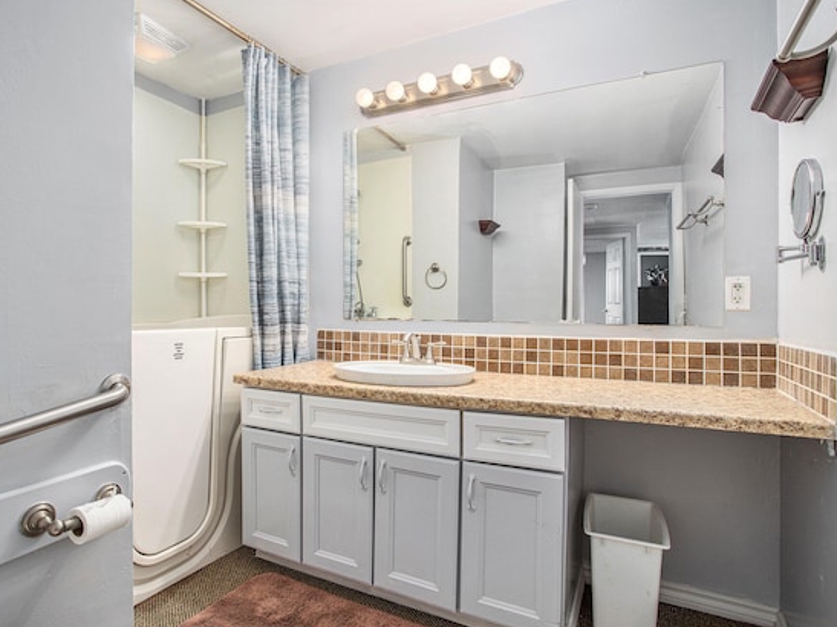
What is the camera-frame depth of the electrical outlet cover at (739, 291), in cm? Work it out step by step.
Edges: (738, 275), (738, 311)
Real size across the view ≈ 12.8 cm
Apparent size = 311 − 275 = 36 px
Focal length ≈ 500 px
Distance from the camera = focal length × real size ÷ apparent size = 500 × 12.8 ÷ 36 = 177.8 cm
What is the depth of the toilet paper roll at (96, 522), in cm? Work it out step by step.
Edges: (68, 534), (132, 510)
Real size across the view ≈ 11.5 cm
Apparent size = √((132 − 68)² + (534 − 510)²) = 68 px
Distance from the camera = focal length × real size ÷ apparent size = 500 × 11.5 ÷ 68 = 84.6 cm
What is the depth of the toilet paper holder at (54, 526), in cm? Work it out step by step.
Edges: (19, 525), (124, 496)
Real size across the view ≈ 17.4 cm
Apparent size = √((124 − 19)² + (525 − 496)²) = 109 px
Distance from the camera = focal length × real size ÷ apparent size = 500 × 17.4 ÷ 109 = 79.8 cm
